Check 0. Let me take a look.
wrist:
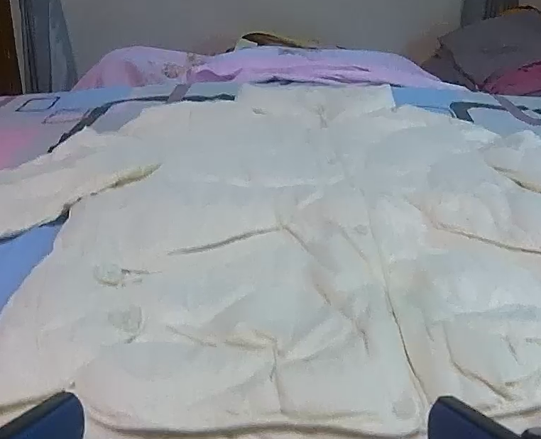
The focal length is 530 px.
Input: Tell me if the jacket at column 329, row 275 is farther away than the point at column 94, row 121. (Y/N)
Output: N
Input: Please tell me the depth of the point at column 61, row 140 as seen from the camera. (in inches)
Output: 26.0
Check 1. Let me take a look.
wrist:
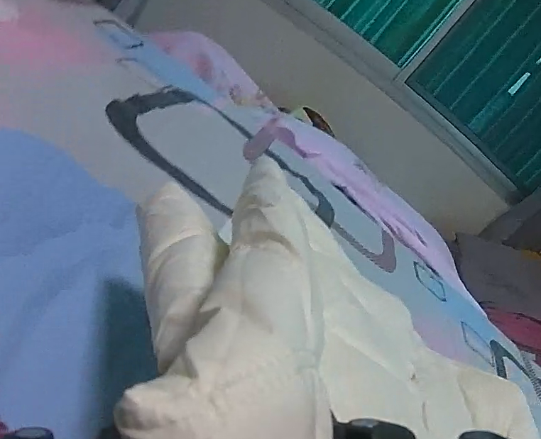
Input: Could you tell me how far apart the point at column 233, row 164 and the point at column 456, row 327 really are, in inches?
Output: 14.0
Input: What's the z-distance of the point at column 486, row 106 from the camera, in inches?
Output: 76.7
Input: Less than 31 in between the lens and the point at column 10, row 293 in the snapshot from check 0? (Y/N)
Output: Y
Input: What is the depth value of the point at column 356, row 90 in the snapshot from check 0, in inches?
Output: 27.8
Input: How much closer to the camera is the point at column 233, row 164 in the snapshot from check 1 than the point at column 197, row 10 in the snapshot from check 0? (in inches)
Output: 55.4
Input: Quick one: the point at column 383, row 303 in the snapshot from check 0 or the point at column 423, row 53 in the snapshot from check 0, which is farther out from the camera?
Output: point at column 423, row 53 in the snapshot from check 0
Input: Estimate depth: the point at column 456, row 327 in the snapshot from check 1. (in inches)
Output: 25.7
